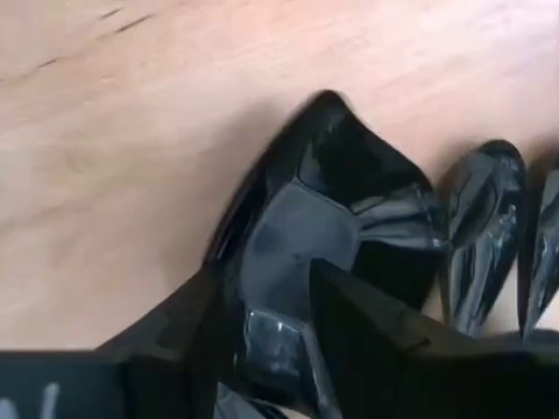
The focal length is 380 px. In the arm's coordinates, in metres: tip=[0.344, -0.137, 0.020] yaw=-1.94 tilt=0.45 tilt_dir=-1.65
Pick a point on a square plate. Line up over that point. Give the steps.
Square plate: pixel (326, 221)
Where the gripper would land: (270, 279)
Error right in the picture ≈ 0.013 m
Error up in the picture ≈ 0.017 m
Picture right, in the arm's axes = (cos(yaw), sin(yaw)) = (cos(-1.94), sin(-1.94)) = (-0.361, -0.933)
Picture up, in the arm's axes = (-sin(yaw), cos(yaw)) = (0.933, -0.361)
Move = error right · picture right + error up · picture up = 0.013 · (-0.361, -0.933) + 0.017 · (0.933, -0.361) = (0.011, -0.018) m
Goal = tip + move = (0.344, -0.137) + (0.011, -0.018) = (0.355, -0.155) m
Distance to move = √(0.011² + (-0.018)²) = 0.021 m
Lined up already (within 0.02 m)? 0.021 ≥ 0.02, so no
